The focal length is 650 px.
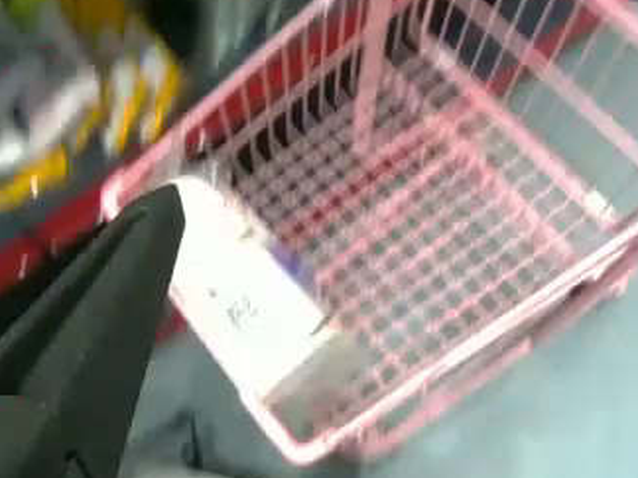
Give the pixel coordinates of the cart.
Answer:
(534, 211)

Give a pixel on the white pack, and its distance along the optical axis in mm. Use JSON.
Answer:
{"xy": [247, 299], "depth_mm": 527}

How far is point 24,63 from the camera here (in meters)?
0.837

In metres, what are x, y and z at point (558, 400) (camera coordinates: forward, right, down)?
(1.125, 0.423, 0.287)

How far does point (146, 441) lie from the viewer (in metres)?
1.196

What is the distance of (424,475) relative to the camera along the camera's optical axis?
3.737 feet

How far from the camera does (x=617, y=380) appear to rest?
1115mm

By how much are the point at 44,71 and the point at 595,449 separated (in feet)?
3.421

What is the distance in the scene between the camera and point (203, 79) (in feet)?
2.811

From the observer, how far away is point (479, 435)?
1136 mm

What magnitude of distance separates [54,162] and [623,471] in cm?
102.8

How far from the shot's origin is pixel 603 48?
127.1 centimetres

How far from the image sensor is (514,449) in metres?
1.123

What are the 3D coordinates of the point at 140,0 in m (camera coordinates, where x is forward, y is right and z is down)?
(0.893, -0.239, -0.321)

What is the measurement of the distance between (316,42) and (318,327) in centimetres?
49.6
